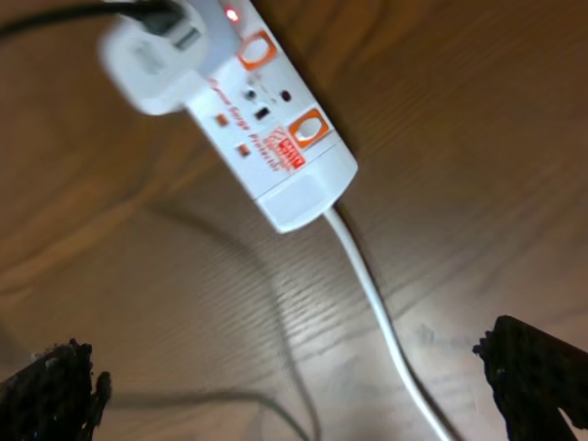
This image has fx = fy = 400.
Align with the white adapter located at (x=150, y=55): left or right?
Left
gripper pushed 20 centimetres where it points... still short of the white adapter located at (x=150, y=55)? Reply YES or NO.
NO
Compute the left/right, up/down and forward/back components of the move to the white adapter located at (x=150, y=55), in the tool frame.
Left: 6.4 centimetres, up: 6.3 centimetres, forward: 14.7 centimetres
